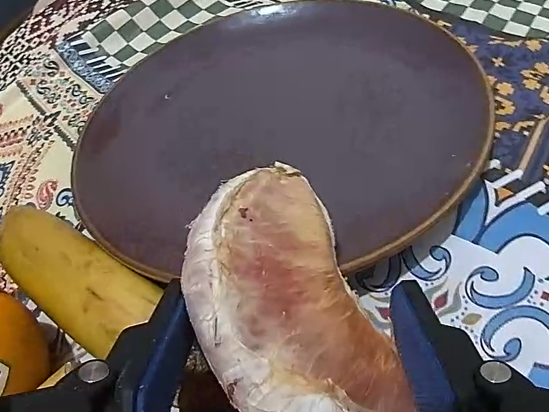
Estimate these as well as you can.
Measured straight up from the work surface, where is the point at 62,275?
Relative to the work surface, the height of the point at 62,275 is 2.2 cm.
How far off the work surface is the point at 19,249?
Measured up from the work surface, the point at 19,249 is at 2.1 cm.
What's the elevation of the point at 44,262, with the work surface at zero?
Relative to the work surface, the height of the point at 44,262 is 2.2 cm.
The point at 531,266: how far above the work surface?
The point at 531,266 is 0.0 cm above the work surface.
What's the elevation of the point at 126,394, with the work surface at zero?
Relative to the work surface, the height of the point at 126,394 is 5.5 cm.
